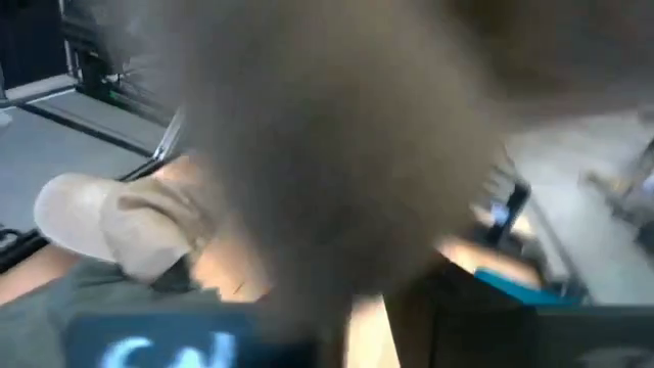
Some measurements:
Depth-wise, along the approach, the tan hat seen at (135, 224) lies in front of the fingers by 23 centimetres.
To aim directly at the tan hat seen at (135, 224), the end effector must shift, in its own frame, down.
